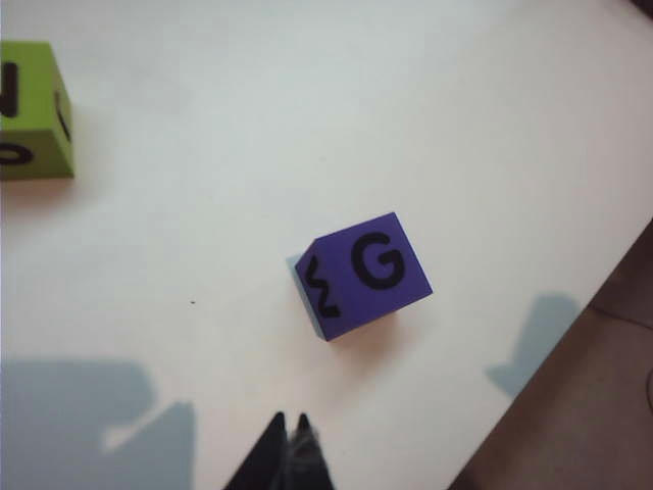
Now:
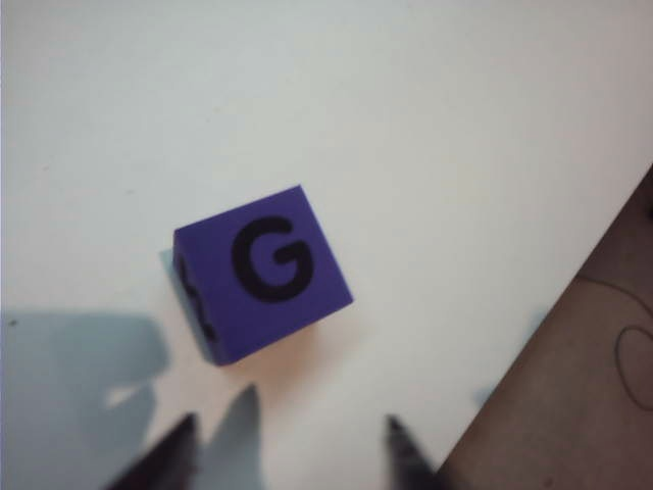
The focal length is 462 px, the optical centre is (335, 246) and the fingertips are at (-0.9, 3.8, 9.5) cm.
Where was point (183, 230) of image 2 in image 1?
[321, 238]
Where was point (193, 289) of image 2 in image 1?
[317, 282]
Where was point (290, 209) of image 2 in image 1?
[388, 228]
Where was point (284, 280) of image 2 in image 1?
[385, 275]
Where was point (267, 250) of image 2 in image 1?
[374, 255]
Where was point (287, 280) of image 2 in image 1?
[387, 275]
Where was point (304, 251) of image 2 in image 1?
[398, 256]
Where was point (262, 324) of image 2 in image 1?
[372, 304]
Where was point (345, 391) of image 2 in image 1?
[417, 368]
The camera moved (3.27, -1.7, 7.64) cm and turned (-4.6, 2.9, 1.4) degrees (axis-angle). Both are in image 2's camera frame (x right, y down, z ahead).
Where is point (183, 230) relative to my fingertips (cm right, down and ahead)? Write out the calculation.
Same point in image 1: (321, 238)
Lens distortion: small
Without the rotation = (321, 238) rotated by (4.6, -2.9, -1.4) degrees = (297, 201)
Shift in x = 297 - 183 = 114 px
Pixels from centre = 297 - 335 = -38 px
Depth = (focal length * move right - pixels from centre * move ahead) / shift = (462 * 3.27 - (-38) * 7.64) / 114 = (1510.74 - (-290.32)) / 114 = 1801.06 / 114 = 15.8 cm
Right of the camera = (x - centre x) * depth / focal length = (183 - 335) * 15.8 / 462 = -5.2 cm
Down from the camera = (y - centre y) * depth / focal length = (230 - 246) * 15.8 / 462 = -0.5 cm
From the fingertips = (right, down, depth) - fingertips = (-5.2, -0.5, 15.8) - (-0.9, 3.8, 9.5) = (-4.3, -4.3, 6.3) cm
Would closing now pinch that exact spot? no
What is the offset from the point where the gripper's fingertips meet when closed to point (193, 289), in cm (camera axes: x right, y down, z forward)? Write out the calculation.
Same point in image 1: (317, 282)
Lens distortion: small
Without the rotation = (317, 282) rotated by (4.6, -2.9, -1.4) degrees = (294, 246)
Shift in x = 294 - 193 = 101 px
Pixels from centre = 294 - 335 = -41 px
Depth = (focal length * move right - pixels from centre * move ahead) / shift = (462 * 3.27 - (-41) * 7.64) / 101 = (1510.74 - (-313.24)) / 101 = 1823.98 / 101 = 18.1 cm
Right of the camera = (x - centre x) * depth / focal length = (193 - 335) * 18.1 / 462 = -5.6 cm
Down from the camera = (y - centre y) * depth / focal length = (289 - 246) * 18.1 / 462 = 1.7 cm
From the fingertips = (right, down, depth) - fingertips = (-5.6, 1.7, 18.1) - (-0.9, 3.8, 9.5) = (-4.7, -2.1, 8.6) cm
Would closing now pinch that exact spot? no
